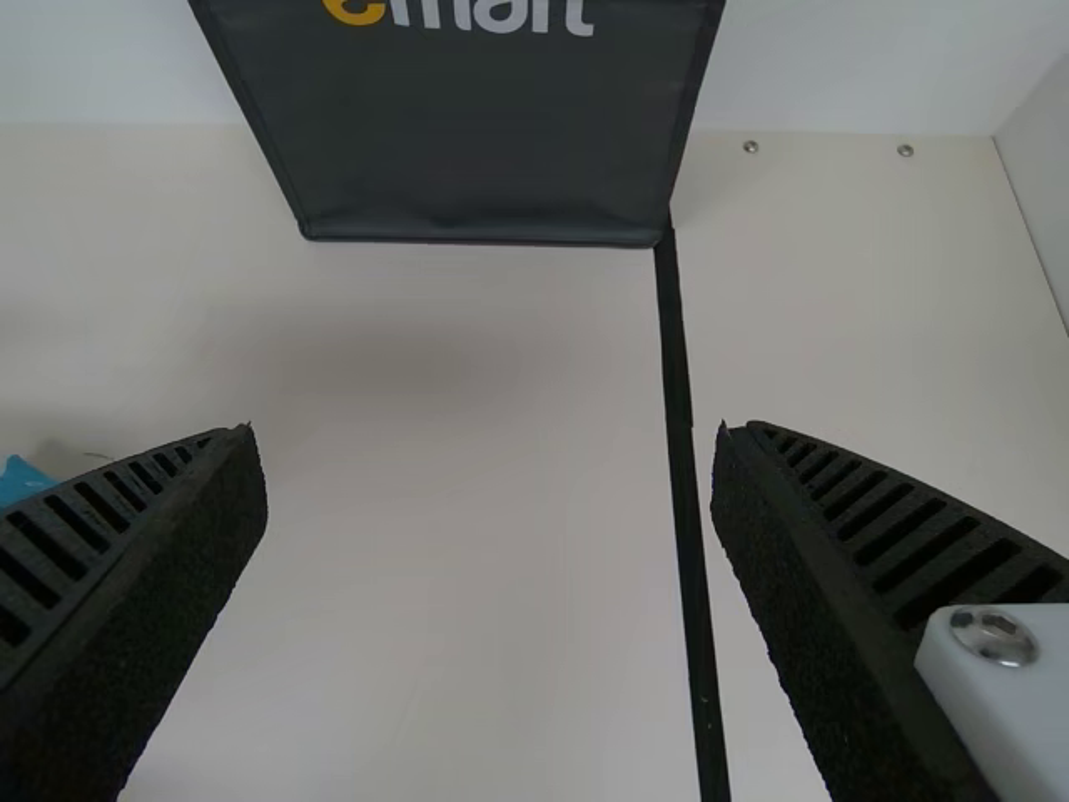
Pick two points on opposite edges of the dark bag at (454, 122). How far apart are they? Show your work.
Real span ≈ 29.4 cm
Opposite edges: (249, 122), (689, 122)
Span in the image = 689 - 249 = 440 px
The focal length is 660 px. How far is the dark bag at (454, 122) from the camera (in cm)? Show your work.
Depth = focal length · real span / span in the image = 660 · 29.4 / 440 = 44.1 cm
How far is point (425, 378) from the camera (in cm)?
48.7
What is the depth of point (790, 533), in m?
0.084
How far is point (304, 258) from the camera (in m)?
0.529
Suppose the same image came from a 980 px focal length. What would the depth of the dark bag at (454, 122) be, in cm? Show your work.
Depth = focal length · real span / span in the image = 980 · 29.4 / 440 = 65.5 cm
